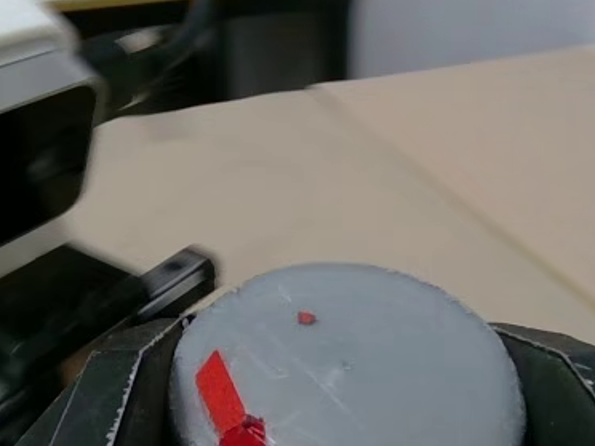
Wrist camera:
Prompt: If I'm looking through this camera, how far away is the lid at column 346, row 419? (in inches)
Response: The depth is 3.0 inches.

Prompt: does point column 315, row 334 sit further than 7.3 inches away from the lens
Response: No

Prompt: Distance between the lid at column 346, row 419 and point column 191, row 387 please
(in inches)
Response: About 0.8 inches, straight-line.

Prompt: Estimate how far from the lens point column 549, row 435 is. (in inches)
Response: Around 3.1 inches.

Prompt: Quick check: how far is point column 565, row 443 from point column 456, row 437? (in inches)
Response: Estimated: 0.5 inches.

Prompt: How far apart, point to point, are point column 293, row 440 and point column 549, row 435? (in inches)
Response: Looks like 1.3 inches.

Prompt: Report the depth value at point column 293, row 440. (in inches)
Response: It's about 2.9 inches away.

